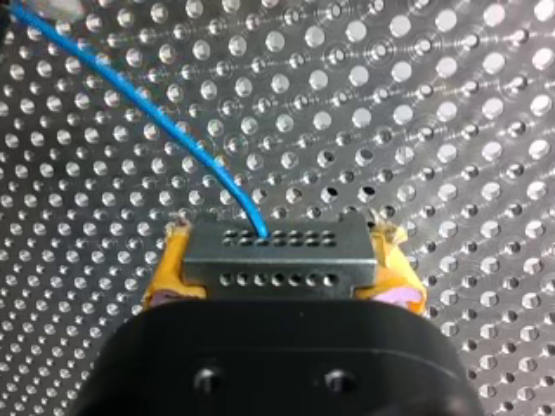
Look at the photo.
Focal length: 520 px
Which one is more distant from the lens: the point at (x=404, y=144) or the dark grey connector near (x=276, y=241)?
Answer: the point at (x=404, y=144)
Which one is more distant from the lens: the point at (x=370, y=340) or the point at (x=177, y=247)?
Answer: the point at (x=177, y=247)
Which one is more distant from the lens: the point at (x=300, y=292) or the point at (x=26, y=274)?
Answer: the point at (x=26, y=274)
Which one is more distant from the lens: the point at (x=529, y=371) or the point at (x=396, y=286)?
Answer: the point at (x=529, y=371)
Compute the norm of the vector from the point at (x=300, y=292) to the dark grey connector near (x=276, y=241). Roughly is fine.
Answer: 13 millimeters
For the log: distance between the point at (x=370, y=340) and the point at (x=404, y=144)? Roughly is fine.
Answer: 189 millimeters
